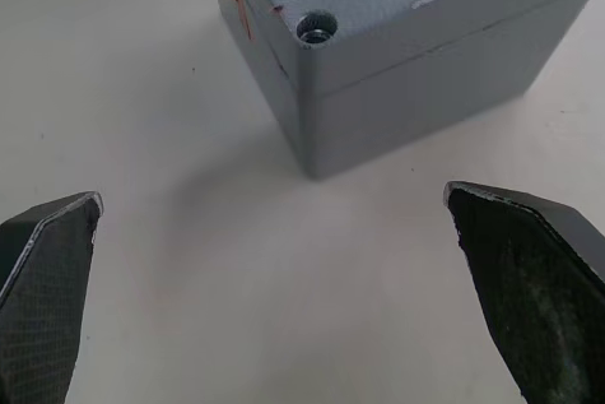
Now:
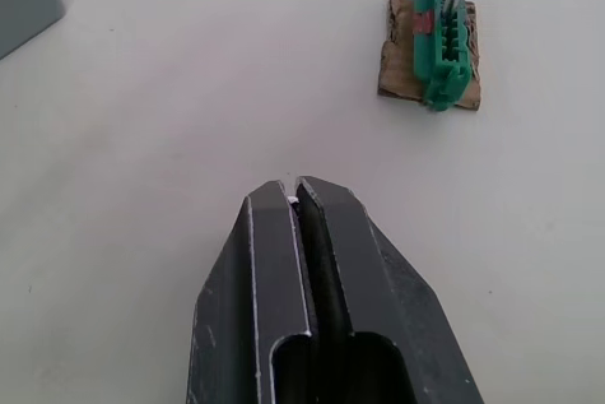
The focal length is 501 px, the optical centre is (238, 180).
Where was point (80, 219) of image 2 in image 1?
hidden
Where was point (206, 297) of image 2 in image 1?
on the gripper
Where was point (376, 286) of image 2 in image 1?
on the gripper
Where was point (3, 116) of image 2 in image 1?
[433, 179]
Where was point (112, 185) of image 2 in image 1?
hidden
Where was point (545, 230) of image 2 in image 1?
out of view
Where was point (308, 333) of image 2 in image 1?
on the gripper
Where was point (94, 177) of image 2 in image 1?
hidden
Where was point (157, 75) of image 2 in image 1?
out of view
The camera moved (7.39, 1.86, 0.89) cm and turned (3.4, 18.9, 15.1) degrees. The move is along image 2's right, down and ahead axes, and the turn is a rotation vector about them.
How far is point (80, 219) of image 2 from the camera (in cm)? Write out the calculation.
Same point in image 1: hidden, so can't triangulate
Estimated depth ≈ 12.5 cm
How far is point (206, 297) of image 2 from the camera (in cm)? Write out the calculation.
Same point in image 1: it moves with the camera, so can't triangulate
Estimated depth ≈ 6.8 cm
